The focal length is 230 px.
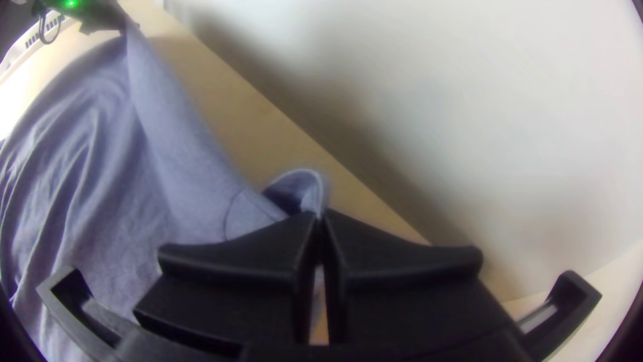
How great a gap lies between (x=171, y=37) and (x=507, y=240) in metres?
0.806

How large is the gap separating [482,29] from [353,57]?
23.0cm

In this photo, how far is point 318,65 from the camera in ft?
1.440

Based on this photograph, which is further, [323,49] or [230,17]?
[230,17]

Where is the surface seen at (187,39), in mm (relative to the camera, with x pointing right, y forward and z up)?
(-231, 311, 196)

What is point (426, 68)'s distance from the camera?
0.317 metres

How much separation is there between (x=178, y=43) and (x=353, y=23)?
0.301 meters

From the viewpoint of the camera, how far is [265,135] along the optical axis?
0.270 m

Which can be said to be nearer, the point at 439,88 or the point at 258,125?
the point at 258,125

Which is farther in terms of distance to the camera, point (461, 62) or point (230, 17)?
point (230, 17)

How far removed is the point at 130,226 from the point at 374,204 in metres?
0.277

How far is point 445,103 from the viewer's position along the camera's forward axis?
33.0cm

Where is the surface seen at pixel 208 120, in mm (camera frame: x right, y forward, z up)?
(-137, 252, 40)

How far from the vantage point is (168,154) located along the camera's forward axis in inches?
7.40

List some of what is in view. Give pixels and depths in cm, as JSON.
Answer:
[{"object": "t-shirt", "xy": [181, 167], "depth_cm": 18.6}]

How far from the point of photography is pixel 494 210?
1.194ft

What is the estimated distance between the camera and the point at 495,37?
22.0 centimetres

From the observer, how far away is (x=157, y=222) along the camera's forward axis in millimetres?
170
